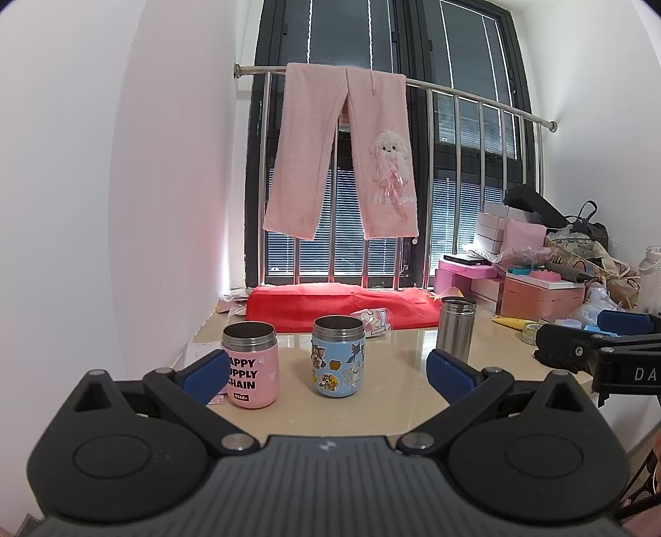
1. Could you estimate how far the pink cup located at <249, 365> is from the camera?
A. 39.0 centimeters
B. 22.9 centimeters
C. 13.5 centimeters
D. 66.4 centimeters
A.
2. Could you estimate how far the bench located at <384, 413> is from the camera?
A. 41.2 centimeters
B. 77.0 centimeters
A.
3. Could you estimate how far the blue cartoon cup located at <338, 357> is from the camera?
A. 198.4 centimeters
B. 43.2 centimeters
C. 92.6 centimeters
B.
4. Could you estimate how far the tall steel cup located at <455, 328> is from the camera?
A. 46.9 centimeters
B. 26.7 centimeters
A.
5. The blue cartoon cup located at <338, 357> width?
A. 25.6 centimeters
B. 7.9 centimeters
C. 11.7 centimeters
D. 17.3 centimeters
B.
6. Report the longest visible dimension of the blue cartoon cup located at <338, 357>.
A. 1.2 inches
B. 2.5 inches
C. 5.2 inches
C.
